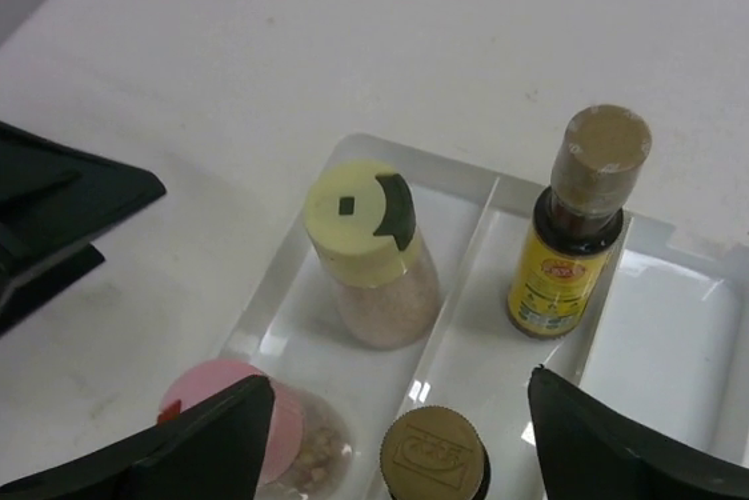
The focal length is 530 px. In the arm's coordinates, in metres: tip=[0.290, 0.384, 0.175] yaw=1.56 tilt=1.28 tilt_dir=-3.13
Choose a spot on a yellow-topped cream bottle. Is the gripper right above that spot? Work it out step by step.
Yellow-topped cream bottle: at (368, 254)
Spot straight below the gripper: (432, 461)
Gap right in the picture ≈ -0.018 m
Gap up in the picture ≈ 0.067 m
Picture right, in the arm's axes = (cos(yaw), sin(yaw)) = (cos(1.56), sin(1.56)) = (0.011, 1.000)
Picture up, in the arm's axes = (-sin(yaw), cos(yaw)) = (-1.000, 0.011)
Move = gap right * picture right + gap up * picture up = -0.018 * (0.011, 1.000) + 0.067 * (-1.000, 0.011) = (-0.067, -0.017) m
New position = tip + move = (0.290, 0.384) + (-0.067, -0.017) = (0.223, 0.367) m
Length of the move = sqrt((-0.067)^2 + (-0.017)^2) = 0.069 m
Lined up (within 0.02 m)? 0.069 >= 0.02, so no
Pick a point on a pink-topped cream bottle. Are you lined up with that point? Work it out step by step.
Pink-topped cream bottle: at (288, 435)
Spot straight below the gripper: (432, 461)
Gap right in the picture ≈ -0.052 m
Gap up in the picture ≈ -0.001 m
Picture right, in the arm's axes = (cos(yaw), sin(yaw)) = (cos(1.56), sin(1.56)) = (0.011, 1.000)
Picture up, in the arm's axes = (-sin(yaw), cos(yaw)) = (-1.000, 0.011)
Move = gap right * picture right + gap up * picture up = -0.052 * (0.011, 1.000) + (-0.001) * (-1.000, 0.011) = (0.000, -0.052) m
New position = tip + move = (0.290, 0.384) + (0.000, -0.052) = (0.290, 0.332) m
Length of the move = sqrt(0.000^2 + (-0.052)^2) = 0.052 m
Lined up (within 0.02 m)? 0.052 >= 0.02, so no
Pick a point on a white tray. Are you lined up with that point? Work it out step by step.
White tray: at (681, 334)
Spot straight below the gripper: (432, 461)
Gap right in the picture ≈ 0.145 m
Gap up in the picture ≈ 0.069 m
Picture right, in the arm's axes = (cos(yaw), sin(yaw)) = (cos(1.56), sin(1.56)) = (0.011, 1.000)
Picture up, in the arm's axes = (-sin(yaw), cos(yaw)) = (-1.000, 0.011)
Move = gap right * picture right + gap up * picture up = 0.145 * (0.011, 1.000) + 0.069 * (-1.000, 0.011) = (-0.067, 0.146) m
New position = tip + move = (0.290, 0.384) + (-0.067, 0.146) = (0.223, 0.530) m
Length of the move = sqrt((-0.067)^2 + 0.146^2) = 0.161 m
Lined up (within 0.02 m)? 0.161 >= 0.02, so no
